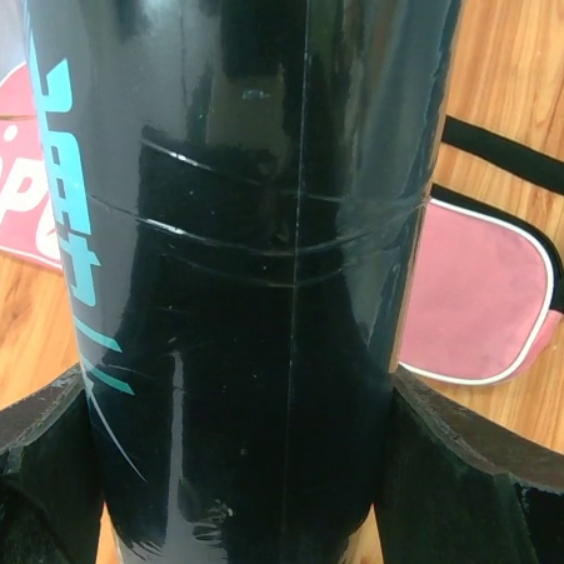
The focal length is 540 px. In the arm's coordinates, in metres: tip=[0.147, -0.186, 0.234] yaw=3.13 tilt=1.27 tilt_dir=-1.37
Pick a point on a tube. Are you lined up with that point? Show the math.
Tube: at (240, 113)
Spot straight below the gripper: (243, 357)
Gap right in the image ~ 0.049 m
Gap up in the image ~ 0.016 m
Image right, in the arm's axes = (cos(yaw), sin(yaw)) = (cos(3.13), sin(3.13)) = (-1.000, 0.012)
Image up, in the arm's axes = (-sin(yaw), cos(yaw)) = (-0.012, -1.000)
Move = gap right * image right + gap up * image up = 0.049 * (-1.000, 0.012) + 0.016 * (-0.012, -1.000) = (-0.049, -0.015) m
New position = tip + move = (0.147, -0.186) + (-0.049, -0.015) = (0.098, -0.201) m
Length of the move = sqrt((-0.049)**2 + (-0.015)**2) = 0.051 m
Lined up (within 0.02 m)? 0.051 >= 0.02, so no
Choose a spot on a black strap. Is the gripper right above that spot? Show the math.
Black strap: at (538, 169)
Spot straight below the gripper: (243, 357)
Gap right in the image ~ 0.070 m
Gap up in the image ~ 0.146 m
Image right, in the arm's axes = (cos(yaw), sin(yaw)) = (cos(3.13), sin(3.13)) = (-1.000, 0.012)
Image up, in the arm's axes = (-sin(yaw), cos(yaw)) = (-0.012, -1.000)
Move = gap right * image right + gap up * image up = 0.070 * (-1.000, 0.012) + 0.146 * (-0.012, -1.000) = (-0.072, -0.145) m
New position = tip + move = (0.147, -0.186) + (-0.072, -0.145) = (0.075, -0.331) m
Length of the move = sqrt((-0.072)**2 + (-0.145)**2) = 0.162 m
Lined up (within 0.02 m)? 0.162 >= 0.02, so no
